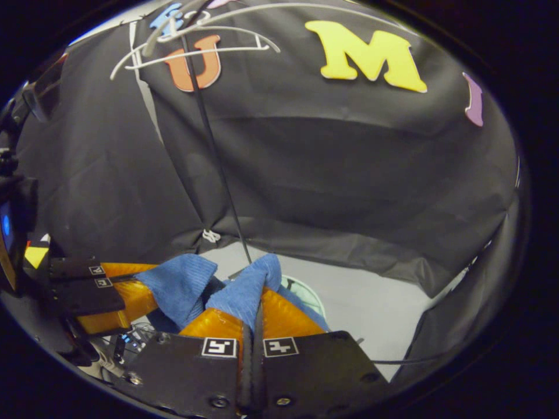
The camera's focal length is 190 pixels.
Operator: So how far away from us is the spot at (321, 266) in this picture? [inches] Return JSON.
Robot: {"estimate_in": 44.5}
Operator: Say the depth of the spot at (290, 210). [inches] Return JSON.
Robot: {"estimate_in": 33.7}
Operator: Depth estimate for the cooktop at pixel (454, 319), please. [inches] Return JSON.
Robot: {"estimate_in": null}
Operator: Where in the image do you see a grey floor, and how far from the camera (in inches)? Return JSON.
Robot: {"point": [377, 302], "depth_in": 33.3}
